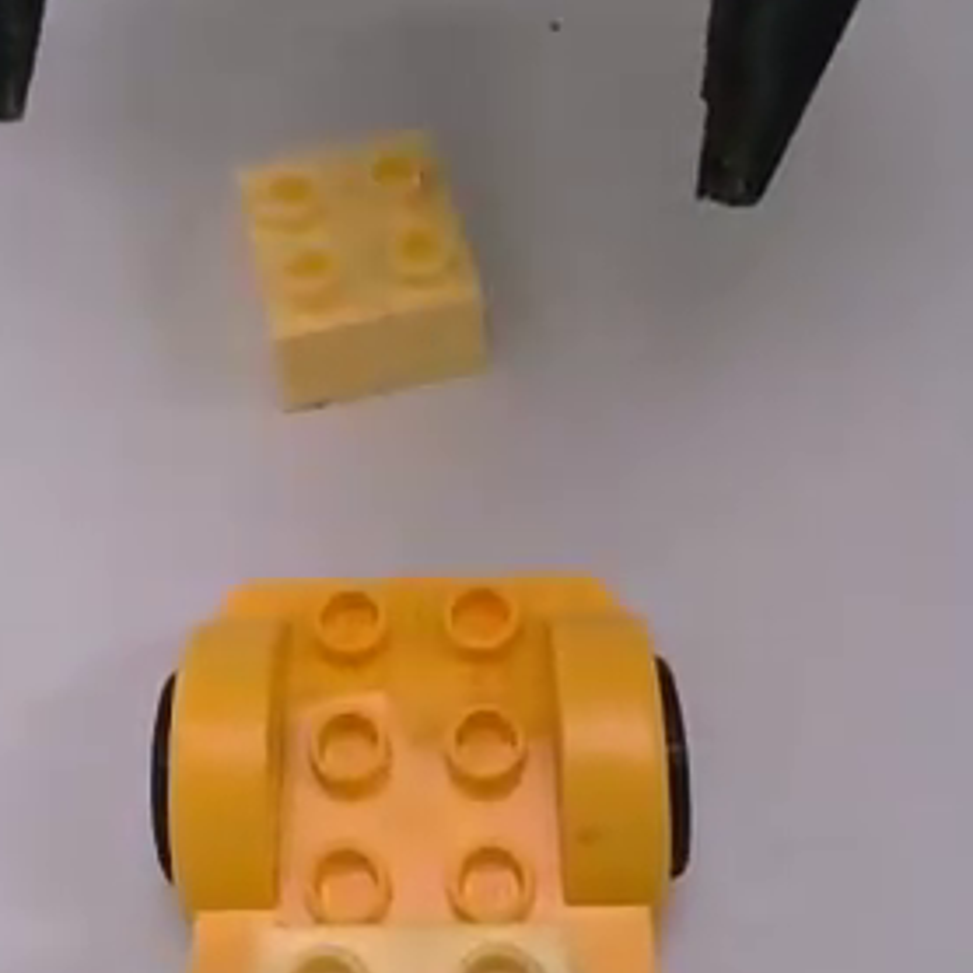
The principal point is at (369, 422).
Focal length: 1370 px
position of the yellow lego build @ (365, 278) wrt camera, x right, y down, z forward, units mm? -1, -22, 205
